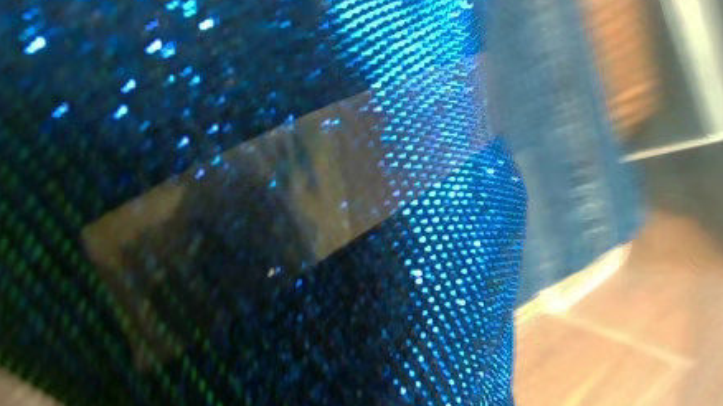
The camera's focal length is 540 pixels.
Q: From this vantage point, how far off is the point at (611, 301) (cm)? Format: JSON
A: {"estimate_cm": 35.7}
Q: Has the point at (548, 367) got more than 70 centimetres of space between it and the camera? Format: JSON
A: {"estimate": false}
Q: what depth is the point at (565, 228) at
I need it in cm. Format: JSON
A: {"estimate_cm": 31.6}
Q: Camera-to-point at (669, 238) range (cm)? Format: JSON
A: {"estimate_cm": 38.0}
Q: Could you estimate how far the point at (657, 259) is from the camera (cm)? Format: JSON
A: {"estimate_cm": 37.5}
